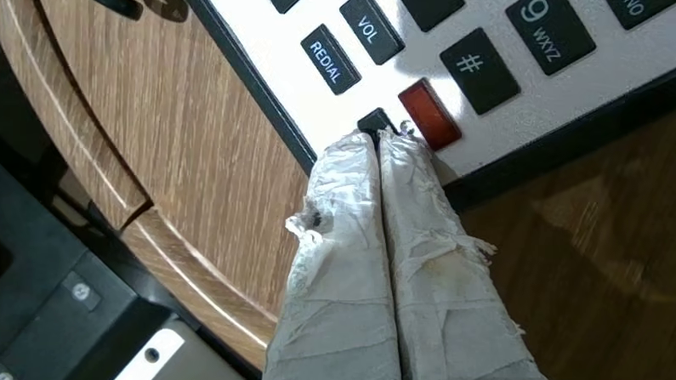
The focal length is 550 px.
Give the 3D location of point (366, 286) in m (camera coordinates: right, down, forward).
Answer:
(0.004, 0.015, 0.084)

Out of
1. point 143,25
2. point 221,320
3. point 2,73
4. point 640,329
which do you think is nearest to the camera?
point 640,329

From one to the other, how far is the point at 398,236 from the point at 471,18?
0.149ft

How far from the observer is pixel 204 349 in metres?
0.382

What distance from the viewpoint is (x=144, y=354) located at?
37.4cm

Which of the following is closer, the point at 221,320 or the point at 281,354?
the point at 281,354

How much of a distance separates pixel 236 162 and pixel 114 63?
55mm

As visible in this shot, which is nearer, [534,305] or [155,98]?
[534,305]

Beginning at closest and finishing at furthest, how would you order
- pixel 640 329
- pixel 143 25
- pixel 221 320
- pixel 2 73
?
pixel 640 329 < pixel 143 25 < pixel 221 320 < pixel 2 73

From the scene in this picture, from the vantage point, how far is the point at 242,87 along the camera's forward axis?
0.566ft

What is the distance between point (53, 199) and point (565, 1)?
1.279 feet

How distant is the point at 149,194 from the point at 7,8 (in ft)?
0.268

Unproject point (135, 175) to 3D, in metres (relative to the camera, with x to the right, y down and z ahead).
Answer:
(-0.075, -0.005, 0.199)

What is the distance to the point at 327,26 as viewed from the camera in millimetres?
120

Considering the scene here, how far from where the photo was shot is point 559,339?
165mm

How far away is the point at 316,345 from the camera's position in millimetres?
77

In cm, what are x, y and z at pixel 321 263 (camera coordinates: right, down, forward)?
(-0.3, 1.2, 8.8)

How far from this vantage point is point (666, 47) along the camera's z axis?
0.094 metres

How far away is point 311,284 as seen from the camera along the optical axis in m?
0.086

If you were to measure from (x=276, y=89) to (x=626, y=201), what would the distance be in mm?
96

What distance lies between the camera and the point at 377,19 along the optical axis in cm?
11.3

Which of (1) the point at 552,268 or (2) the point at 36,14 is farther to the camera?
(2) the point at 36,14

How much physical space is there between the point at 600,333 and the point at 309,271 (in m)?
0.112
